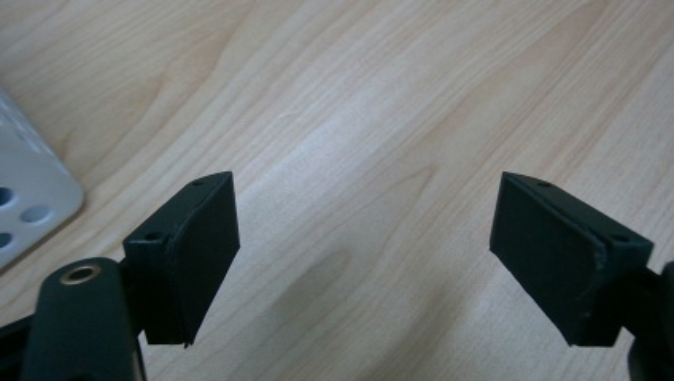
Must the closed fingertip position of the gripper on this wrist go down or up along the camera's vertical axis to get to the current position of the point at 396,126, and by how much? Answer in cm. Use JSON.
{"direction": "up", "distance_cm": 3.5}

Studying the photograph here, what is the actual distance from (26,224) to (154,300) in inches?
3.64

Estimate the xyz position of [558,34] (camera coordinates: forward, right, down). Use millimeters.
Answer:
(169, 111, -77)

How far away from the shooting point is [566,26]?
17.1 centimetres

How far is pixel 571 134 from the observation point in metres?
0.14

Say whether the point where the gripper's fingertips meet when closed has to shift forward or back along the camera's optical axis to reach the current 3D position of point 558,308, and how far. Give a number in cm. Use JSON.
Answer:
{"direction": "back", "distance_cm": 3.7}

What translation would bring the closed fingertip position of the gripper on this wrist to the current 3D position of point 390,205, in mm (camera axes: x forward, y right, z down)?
(22, 11, 0)

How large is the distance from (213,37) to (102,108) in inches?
2.60

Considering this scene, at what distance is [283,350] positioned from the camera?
0.373ft

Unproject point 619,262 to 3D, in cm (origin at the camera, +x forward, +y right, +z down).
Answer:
(6.3, 5.3, 1.4)

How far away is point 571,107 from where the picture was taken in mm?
151

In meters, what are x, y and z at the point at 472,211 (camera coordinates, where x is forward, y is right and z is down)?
(0.132, 0.053, 0.009)

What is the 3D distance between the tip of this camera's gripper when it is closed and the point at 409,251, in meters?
0.03

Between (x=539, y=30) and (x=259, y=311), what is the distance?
185mm

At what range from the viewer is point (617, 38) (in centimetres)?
16.6

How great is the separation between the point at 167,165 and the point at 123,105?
1.80 inches

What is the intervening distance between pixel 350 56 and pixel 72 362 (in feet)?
0.52

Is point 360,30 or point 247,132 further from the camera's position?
point 360,30

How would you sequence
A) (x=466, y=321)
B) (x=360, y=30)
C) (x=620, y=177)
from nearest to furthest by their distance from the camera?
(x=466, y=321) < (x=620, y=177) < (x=360, y=30)

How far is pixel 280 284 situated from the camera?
0.12m

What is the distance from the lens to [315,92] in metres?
0.16

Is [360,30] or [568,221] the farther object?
[360,30]

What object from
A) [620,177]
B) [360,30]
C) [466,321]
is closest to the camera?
[466,321]

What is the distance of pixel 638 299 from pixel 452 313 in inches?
2.34

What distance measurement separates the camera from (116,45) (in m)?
0.18

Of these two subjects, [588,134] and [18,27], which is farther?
[18,27]

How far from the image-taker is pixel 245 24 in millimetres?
185
